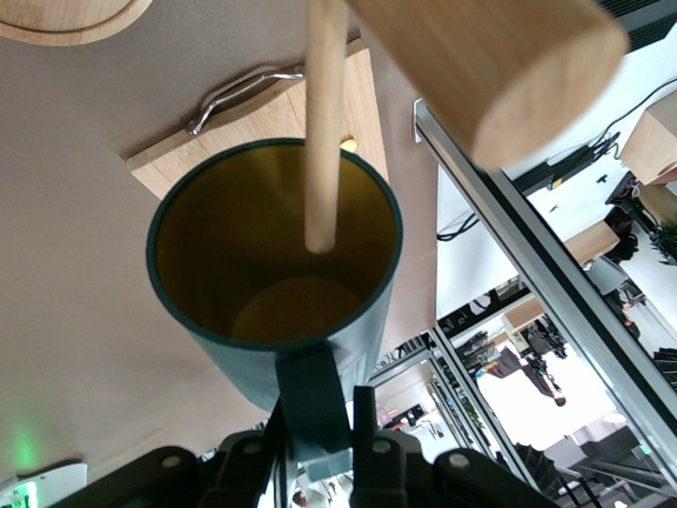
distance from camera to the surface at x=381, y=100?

Approx. 50.0 centimetres

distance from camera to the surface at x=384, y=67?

Approx. 46.2 centimetres

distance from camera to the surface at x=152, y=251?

Approx. 13.4 centimetres

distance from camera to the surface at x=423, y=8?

Approx. 6.2 centimetres

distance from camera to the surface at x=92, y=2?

Approx. 28.9 centimetres

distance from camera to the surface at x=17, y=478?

Approx. 93.0 centimetres

